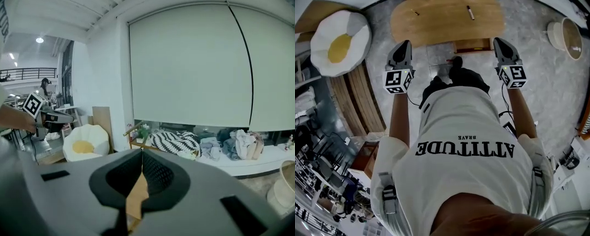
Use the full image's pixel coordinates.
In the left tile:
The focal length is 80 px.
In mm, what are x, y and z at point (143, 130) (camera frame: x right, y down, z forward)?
(-42, 133, 904)

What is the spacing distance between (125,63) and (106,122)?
1.147 metres

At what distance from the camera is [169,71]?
990 millimetres

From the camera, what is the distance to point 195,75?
2.834ft

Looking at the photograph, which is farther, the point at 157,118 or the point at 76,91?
the point at 76,91

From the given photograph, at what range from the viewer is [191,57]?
813 millimetres

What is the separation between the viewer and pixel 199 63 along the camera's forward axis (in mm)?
798

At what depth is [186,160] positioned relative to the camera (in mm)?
79

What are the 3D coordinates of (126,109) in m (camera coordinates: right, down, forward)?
(-0.338, -0.140, 1.307)

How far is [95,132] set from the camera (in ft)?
4.786

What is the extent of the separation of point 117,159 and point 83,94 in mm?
2485

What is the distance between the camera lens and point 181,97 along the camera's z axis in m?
1.013

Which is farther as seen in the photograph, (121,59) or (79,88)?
(79,88)

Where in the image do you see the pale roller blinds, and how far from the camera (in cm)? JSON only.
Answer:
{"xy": [210, 64], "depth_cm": 73.8}

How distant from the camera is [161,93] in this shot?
3.682 feet

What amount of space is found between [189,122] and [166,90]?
20.76 inches

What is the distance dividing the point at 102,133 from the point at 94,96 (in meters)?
0.836

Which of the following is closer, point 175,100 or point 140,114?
point 175,100
